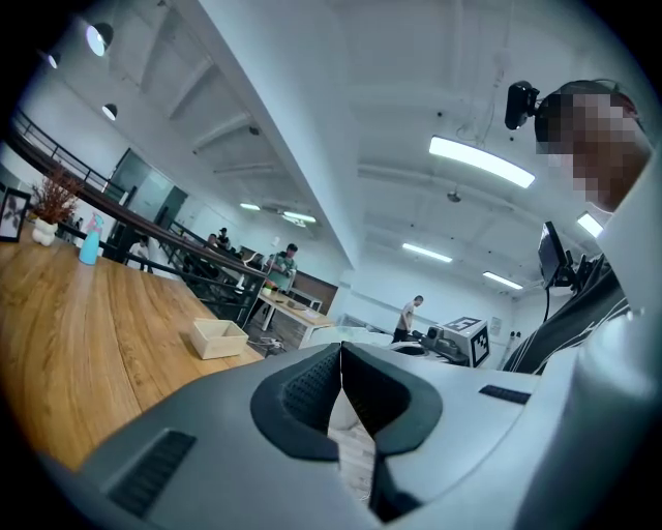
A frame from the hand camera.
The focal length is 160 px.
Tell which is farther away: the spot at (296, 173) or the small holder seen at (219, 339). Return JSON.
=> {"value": "spot at (296, 173)"}
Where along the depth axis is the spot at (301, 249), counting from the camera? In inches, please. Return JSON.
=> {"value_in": 264.7}
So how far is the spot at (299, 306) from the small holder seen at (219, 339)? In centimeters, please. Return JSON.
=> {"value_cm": 195.0}
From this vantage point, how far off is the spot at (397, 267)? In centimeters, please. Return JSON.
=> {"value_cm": 574.8}
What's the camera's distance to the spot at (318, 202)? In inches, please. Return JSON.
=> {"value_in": 98.0}
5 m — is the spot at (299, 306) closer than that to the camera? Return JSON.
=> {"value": true}
